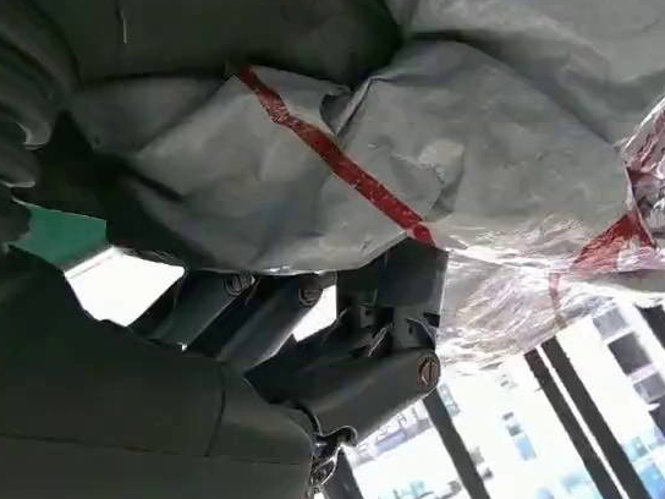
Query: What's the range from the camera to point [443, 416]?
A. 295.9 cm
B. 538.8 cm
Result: A.
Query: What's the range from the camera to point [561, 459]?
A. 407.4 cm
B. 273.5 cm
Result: B.
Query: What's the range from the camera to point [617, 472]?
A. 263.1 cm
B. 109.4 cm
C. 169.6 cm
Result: A.
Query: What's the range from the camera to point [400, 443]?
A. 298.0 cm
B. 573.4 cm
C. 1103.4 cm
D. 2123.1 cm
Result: A.
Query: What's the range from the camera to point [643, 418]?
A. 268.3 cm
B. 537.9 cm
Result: A.
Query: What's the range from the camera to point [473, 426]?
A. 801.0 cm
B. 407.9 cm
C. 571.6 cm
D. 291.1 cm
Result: D.
